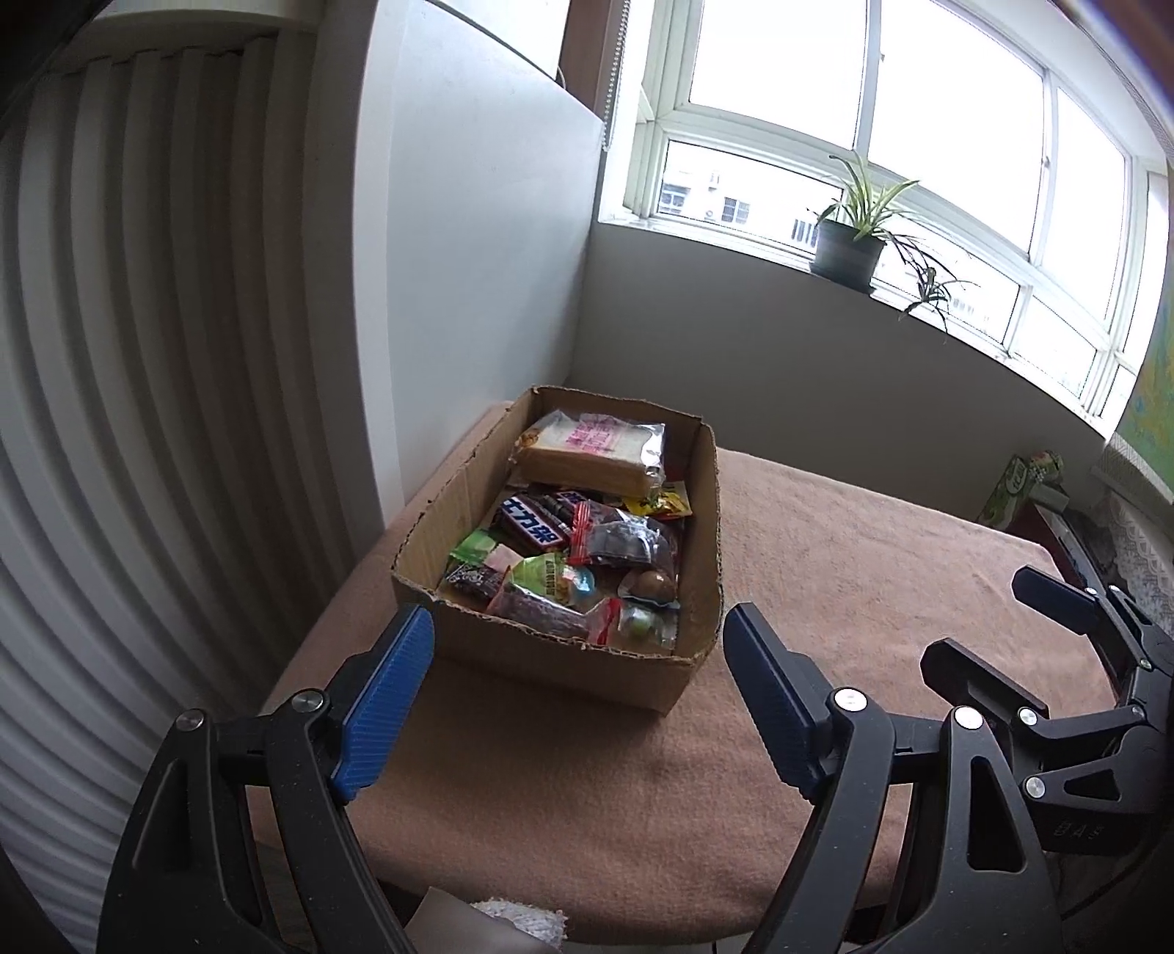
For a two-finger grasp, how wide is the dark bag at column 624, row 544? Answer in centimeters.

3.8

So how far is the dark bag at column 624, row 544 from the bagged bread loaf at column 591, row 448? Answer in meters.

0.089

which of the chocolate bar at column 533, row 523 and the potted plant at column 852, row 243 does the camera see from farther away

potted plant

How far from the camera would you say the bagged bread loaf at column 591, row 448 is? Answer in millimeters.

346

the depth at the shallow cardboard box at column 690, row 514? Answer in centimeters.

34.3

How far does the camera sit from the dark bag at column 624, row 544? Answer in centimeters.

29.0

